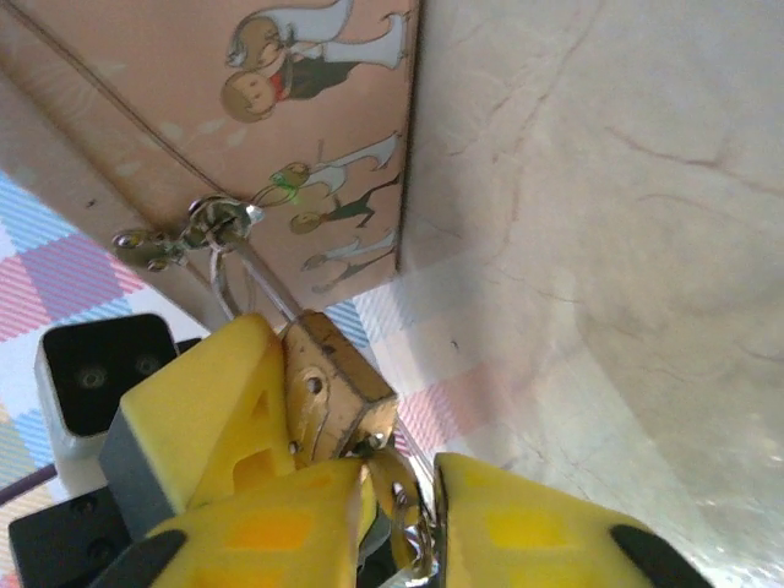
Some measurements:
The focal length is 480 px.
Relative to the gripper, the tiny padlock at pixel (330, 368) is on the left.
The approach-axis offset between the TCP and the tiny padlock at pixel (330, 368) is 6 mm.
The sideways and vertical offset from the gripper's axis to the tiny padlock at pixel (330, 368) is 12 mm to the left and 21 mm up.
